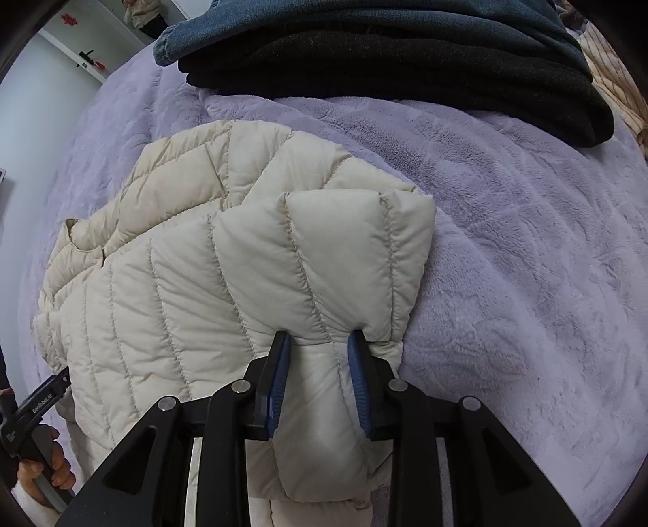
Work out which of the spot at 390,328 and the spot at 130,242 is closer to the camera. Tell me briefly. Looks like the spot at 390,328.
The spot at 246,283 from the spot at 320,86, distance? Tell me briefly. 171 mm or so.
Depth-wise, which is further back, the spot at 320,86 or the spot at 187,371? Tell me briefly. The spot at 320,86 is farther.
What is the distance between the camera and the spot at 139,351? Tell me briefly. Around 114 mm.
Please determine how far apart the spot at 187,371 and the spot at 139,351 are. Tell me briefly. Looks like 39 mm.
